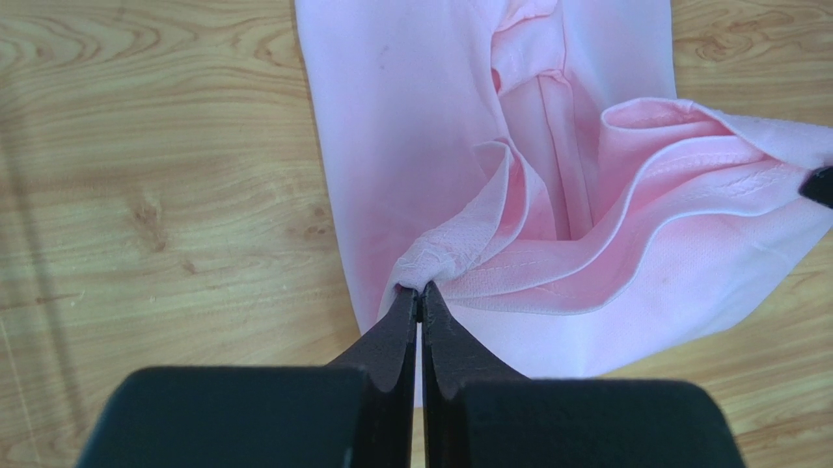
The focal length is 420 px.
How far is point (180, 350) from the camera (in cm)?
24.0
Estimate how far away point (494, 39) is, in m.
0.249
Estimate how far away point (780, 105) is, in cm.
30.3
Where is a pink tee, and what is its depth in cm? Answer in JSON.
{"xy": [623, 265], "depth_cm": 18.0}
